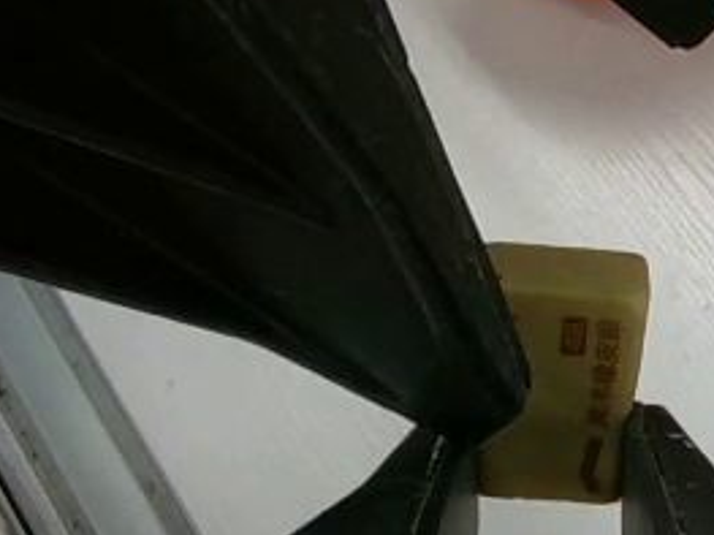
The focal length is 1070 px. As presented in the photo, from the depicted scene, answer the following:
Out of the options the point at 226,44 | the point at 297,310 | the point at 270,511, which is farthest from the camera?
the point at 270,511

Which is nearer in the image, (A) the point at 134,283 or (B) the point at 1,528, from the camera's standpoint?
(A) the point at 134,283

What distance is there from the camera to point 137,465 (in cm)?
38.2

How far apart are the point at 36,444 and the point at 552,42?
0.761 feet

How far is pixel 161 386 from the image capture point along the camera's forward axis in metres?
0.39

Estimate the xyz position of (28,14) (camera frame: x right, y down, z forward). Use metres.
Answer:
(-0.029, -0.022, 0.101)

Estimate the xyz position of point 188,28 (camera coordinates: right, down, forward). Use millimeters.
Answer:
(-14, -20, 93)

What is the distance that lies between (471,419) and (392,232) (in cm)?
3.2

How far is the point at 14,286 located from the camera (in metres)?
0.42

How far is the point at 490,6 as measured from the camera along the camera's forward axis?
0.40 metres

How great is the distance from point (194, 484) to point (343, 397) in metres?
0.06

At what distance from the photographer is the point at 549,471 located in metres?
0.14

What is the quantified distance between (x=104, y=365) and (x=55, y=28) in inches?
12.07

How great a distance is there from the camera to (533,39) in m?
0.39

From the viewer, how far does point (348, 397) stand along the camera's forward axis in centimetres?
37.0

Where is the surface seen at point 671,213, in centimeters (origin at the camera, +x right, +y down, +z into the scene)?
(10.9, -1.9, 35.9)

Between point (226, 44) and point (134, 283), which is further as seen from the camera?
point (134, 283)

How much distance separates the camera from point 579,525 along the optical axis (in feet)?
1.10

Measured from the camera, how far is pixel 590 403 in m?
0.13

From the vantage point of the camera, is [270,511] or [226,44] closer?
[226,44]

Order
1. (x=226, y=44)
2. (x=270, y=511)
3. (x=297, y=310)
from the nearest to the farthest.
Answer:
1. (x=226, y=44)
2. (x=297, y=310)
3. (x=270, y=511)

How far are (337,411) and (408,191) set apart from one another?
276 millimetres
